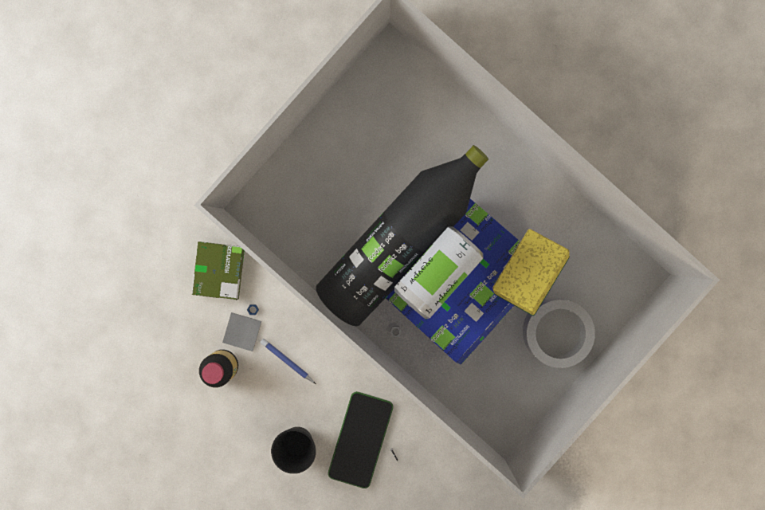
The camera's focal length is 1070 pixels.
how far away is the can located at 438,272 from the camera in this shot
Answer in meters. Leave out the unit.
1.47

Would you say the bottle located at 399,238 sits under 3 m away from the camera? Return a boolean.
true

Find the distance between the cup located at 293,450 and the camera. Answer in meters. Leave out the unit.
1.68

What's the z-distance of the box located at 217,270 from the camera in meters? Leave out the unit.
1.65

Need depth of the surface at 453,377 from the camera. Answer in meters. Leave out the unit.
1.68

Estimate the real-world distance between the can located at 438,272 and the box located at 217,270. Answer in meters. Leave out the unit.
0.37

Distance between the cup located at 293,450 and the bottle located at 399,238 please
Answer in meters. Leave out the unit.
0.40

